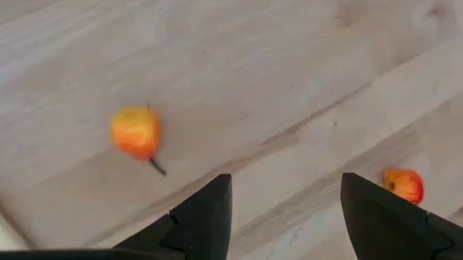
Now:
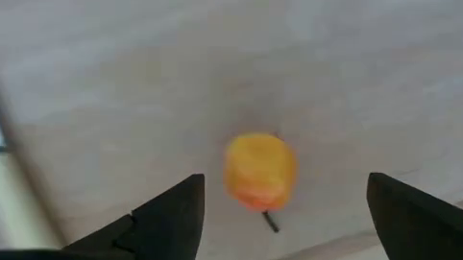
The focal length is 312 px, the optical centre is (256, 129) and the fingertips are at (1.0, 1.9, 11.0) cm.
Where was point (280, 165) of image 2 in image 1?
[145, 121]
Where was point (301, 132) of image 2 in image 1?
[166, 103]
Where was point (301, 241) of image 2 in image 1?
[184, 177]
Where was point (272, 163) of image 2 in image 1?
[140, 121]
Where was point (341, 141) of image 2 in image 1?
[194, 104]
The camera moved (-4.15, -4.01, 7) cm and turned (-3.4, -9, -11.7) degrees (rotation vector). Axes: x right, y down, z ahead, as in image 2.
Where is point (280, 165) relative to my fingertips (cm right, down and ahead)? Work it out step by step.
In image 1: (145, 121)
Lens distortion: small
Corrected for the turn = (145, 121) rotated by (3.4, 9, 11.7) degrees = (203, 87)
Parallax in y = 87 − 165 = -78 px
Pixels from centre = 87 − 129 = -42 px
Depth = (focal length × move down − pixels from centre × move ahead) ÷ parallax = (312 × (-4.01) − (-42) × 7) ÷ (-78) = (-1251.12 − (-294)) ÷ (-78) = -957.12 ÷ (-78) = 12.3 cm
Right of the camera = (x − centre x) × depth ÷ focal length = (280 − 256) × 12.3 ÷ 312 = 0.9 cm
Down from the camera = (y − centre y) × depth ÷ focal length = (165 − 129) × 12.3 ÷ 312 = 1.4 cm
From the fingertips = (right, down, depth) − fingertips = (0.9, 1.4, 12.3) − (1.0, 1.9, 11.0) = (-0.1, -0.5, 1.3) cm
Between the fingers? maybe
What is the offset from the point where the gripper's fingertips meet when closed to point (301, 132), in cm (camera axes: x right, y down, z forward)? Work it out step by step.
In image 1: (166, 103)
Lens distortion: small
Corrected for the turn = (166, 103) rotated by (3.4, 9, 11.7) degrees = (225, 73)
Parallax in x = 225 − 301 = -76 px
Pixels from centre = 225 − 256 = -31 px
Depth = (focal length × move right − pixels from centre × move ahead) ÷ parallax = (312 × (-4.15) − (-31) × 7) ÷ (-76) = (-1294.8 − (-217)) ÷ (-76) = -1077.8 ÷ (-76) = 14.2 cm
Right of the camera = (x − centre x) × depth ÷ focal length = (301 − 256) × 14.2 ÷ 312 = 2.0 cm
Down from the camera = (y − centre y) × depth ÷ focal length = (132 − 129) × 14.2 ÷ 312 = 0.1 cm
From the fingertips = (right, down, depth) − fingertips = (2.0, 0.1, 14.2) − (1.0, 1.9, 11.0) = (1.0, -1.8, 3.2) cm
Between the fingers? no
